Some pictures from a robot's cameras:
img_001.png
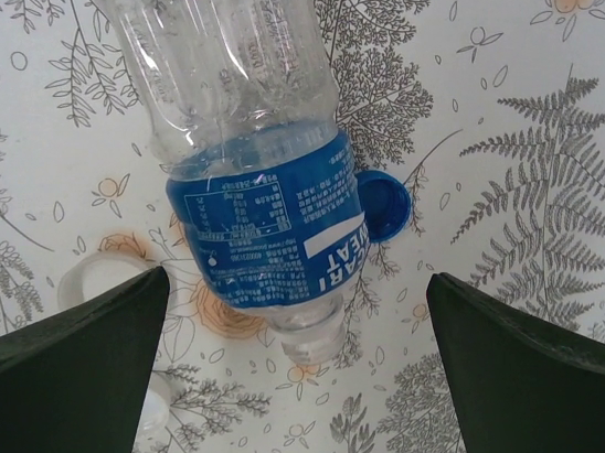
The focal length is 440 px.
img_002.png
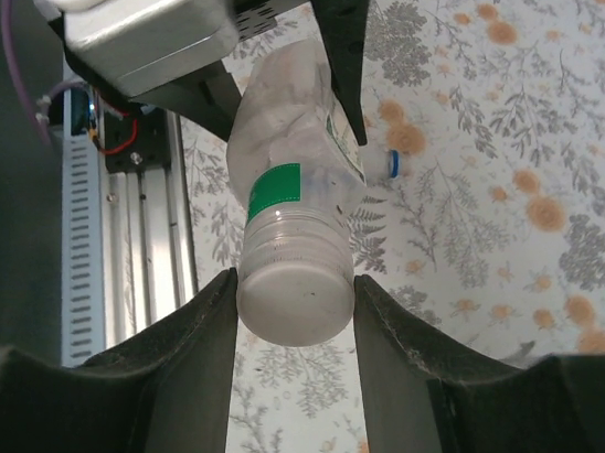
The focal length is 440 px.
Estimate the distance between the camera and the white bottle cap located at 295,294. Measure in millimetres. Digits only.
141
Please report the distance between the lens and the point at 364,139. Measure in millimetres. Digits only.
254
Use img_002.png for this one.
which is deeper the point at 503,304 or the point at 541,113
point at 541,113
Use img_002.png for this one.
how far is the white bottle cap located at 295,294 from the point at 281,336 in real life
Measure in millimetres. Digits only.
20
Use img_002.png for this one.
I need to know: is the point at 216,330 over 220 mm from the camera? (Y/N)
N
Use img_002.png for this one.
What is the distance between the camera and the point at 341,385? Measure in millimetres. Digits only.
402
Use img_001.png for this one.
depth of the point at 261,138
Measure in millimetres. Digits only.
128
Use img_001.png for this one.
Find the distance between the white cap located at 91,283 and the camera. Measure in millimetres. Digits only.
188
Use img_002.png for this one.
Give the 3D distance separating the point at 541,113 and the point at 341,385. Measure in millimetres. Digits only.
399
